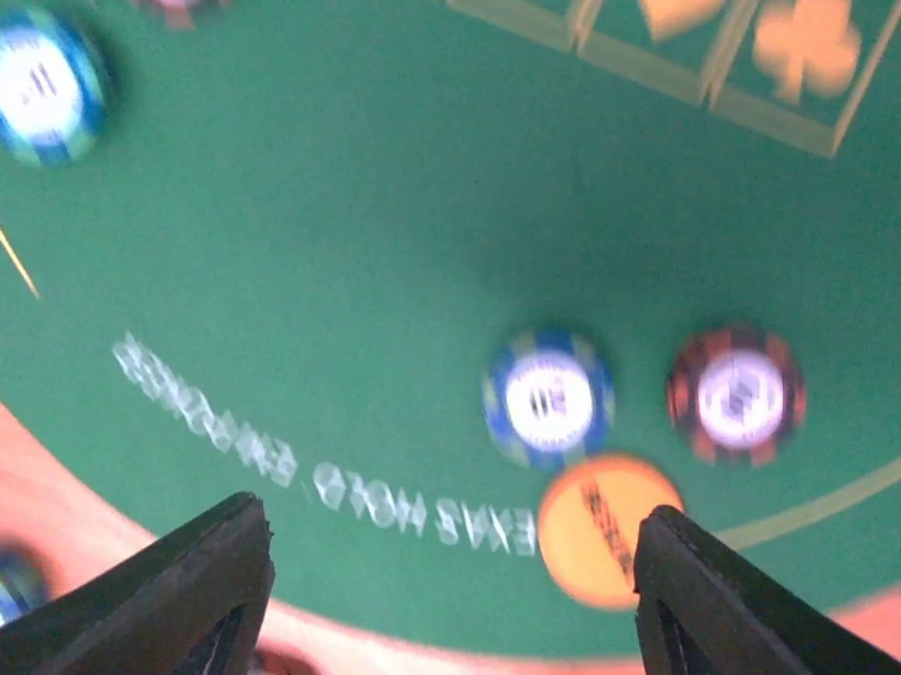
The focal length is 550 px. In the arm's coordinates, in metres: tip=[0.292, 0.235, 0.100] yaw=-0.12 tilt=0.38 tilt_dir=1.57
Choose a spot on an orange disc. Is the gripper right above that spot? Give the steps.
Orange disc: pixel (596, 506)
Spot straight below the gripper: (471, 417)
Offset right in the picture ≈ 0.042 m
Offset up in the picture ≈ -0.028 m
Picture right, in the arm's axes = (cos(yaw), sin(yaw)) = (cos(-0.12), sin(-0.12)) = (0.993, -0.120)
Picture up, in the arm's axes = (-sin(yaw), cos(yaw)) = (0.120, 0.993)
Move = offset right × picture right + offset up × picture up = 0.042 × (0.993, -0.120) + (-0.028) × (0.120, 0.993) = (0.038, -0.033) m
Goal = tip + move = (0.292, 0.235) + (0.038, -0.033) = (0.330, 0.202) m
Length of the move = √(0.038² + (-0.033)²) = 0.050 m
Lined up (within 0.02 m)? 0.050 ≥ 0.02, so no
